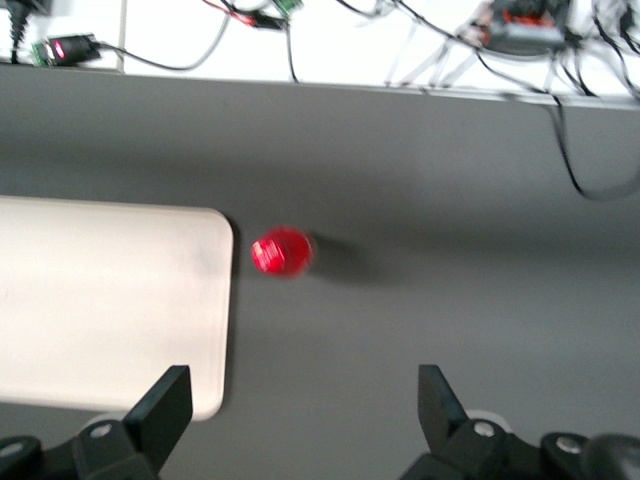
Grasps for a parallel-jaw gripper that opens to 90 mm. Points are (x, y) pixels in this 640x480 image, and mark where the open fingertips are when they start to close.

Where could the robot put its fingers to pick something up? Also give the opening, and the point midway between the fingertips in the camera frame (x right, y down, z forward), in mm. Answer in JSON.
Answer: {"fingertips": [[277, 220], [289, 285]], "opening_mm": 60, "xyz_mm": [-37, 11, 346]}

